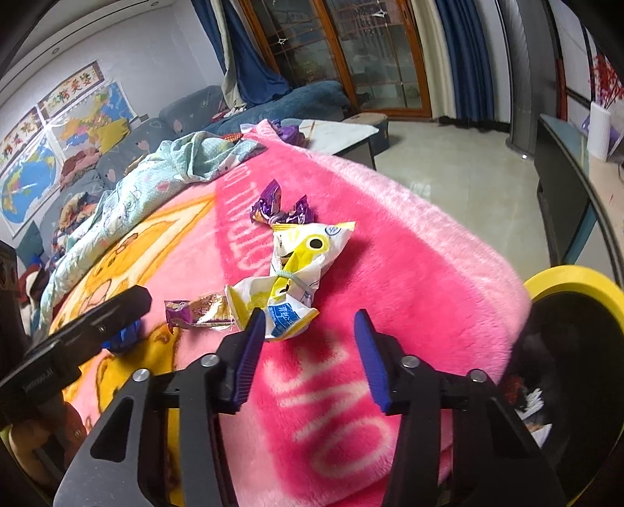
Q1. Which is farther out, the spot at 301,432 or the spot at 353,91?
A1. the spot at 353,91

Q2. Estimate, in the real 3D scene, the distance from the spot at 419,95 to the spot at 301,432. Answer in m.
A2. 2.44 metres

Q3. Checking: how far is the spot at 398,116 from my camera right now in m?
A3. 1.85 metres

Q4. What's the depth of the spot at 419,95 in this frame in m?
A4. 1.67 metres

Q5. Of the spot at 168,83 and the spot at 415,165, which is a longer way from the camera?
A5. the spot at 168,83

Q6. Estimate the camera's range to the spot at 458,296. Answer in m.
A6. 0.13 metres

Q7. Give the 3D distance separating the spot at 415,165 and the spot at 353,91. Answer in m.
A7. 1.31 metres

